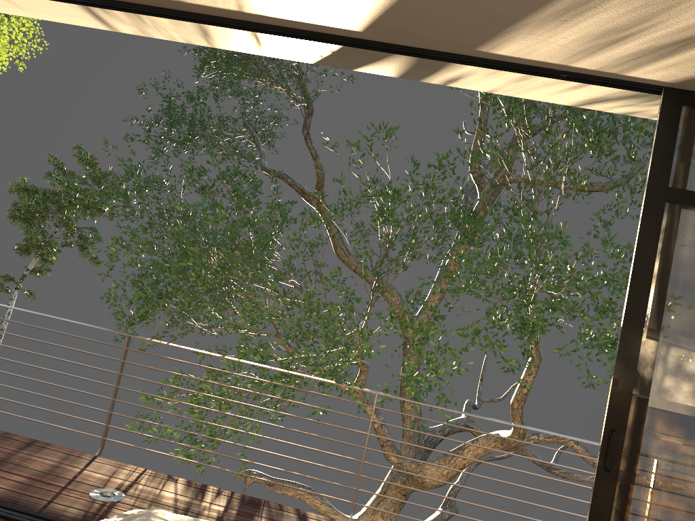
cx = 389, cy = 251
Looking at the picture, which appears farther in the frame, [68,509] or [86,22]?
[86,22]

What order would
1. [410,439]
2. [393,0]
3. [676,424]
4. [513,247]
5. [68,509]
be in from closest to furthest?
1. [393,0]
2. [676,424]
3. [68,509]
4. [513,247]
5. [410,439]

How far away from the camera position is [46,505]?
293 cm

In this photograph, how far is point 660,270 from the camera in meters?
2.53

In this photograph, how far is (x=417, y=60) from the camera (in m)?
3.00

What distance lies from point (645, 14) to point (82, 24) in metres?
3.38

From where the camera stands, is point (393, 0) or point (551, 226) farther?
point (551, 226)

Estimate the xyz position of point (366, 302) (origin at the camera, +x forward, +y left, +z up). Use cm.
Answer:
(816, 31, -70)

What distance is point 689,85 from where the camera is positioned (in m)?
2.51

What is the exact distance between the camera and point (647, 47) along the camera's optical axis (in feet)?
7.06

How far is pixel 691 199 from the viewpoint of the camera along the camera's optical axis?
8.33 ft

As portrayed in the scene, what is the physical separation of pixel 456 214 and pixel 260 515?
14.9 ft

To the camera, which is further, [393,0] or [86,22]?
[86,22]

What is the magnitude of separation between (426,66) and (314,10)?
2.62 feet

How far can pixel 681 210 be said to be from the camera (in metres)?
2.54

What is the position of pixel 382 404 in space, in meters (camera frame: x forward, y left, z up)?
(6.48, 0.08, -1.65)

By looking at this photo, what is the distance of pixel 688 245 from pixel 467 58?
1.26 metres

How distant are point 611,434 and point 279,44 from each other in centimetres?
252

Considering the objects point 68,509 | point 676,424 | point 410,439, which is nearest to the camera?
point 676,424

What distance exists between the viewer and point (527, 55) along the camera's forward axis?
100 inches

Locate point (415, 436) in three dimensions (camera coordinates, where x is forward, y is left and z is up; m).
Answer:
(11.38, -0.48, -3.51)

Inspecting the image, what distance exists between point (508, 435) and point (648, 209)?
24.1 ft

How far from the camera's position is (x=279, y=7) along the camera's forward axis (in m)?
2.53
